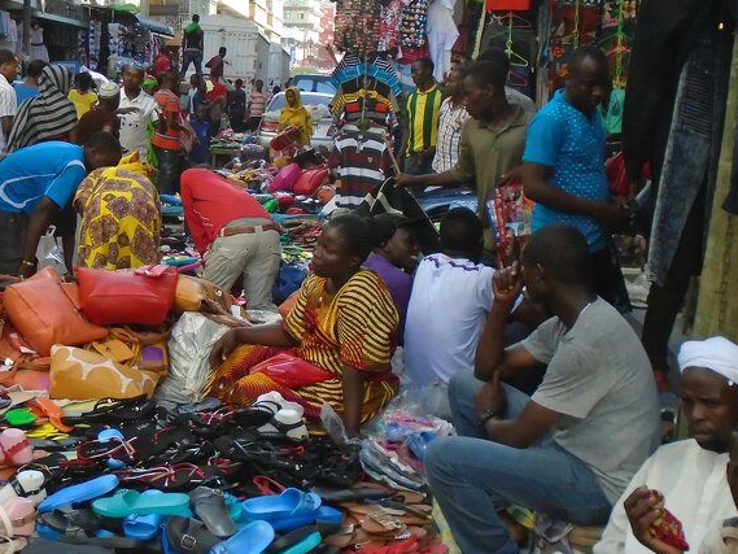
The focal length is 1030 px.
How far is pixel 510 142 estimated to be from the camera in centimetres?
618

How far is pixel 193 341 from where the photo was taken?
5.09 m

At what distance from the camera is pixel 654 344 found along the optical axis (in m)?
3.99

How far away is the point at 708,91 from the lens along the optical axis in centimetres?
346

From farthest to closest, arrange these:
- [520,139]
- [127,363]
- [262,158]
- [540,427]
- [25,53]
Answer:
[25,53] > [262,158] > [520,139] > [127,363] > [540,427]

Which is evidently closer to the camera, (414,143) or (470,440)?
(470,440)

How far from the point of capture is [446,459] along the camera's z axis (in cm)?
346

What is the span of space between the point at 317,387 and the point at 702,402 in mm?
2030

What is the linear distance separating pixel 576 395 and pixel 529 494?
36 centimetres

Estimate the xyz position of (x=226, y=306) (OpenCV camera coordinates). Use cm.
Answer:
(-75, 16, 539)

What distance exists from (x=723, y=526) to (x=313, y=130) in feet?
44.5

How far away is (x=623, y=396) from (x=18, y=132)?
4971 millimetres

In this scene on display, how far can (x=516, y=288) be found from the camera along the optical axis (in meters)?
3.85

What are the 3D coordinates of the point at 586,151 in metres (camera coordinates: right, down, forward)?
(0.97, -0.57, 4.78)

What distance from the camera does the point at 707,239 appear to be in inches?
134

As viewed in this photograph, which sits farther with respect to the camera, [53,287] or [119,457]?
[53,287]

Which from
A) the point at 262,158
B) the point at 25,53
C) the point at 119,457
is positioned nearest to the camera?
the point at 119,457

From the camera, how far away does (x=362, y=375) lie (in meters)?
4.26

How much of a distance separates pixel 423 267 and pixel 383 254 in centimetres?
62

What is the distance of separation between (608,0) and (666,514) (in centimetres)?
486

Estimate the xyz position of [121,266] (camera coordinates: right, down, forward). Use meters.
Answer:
(-1.36, -0.05, 5.58)

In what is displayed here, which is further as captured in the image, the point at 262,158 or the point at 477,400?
the point at 262,158

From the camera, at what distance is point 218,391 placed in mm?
4792
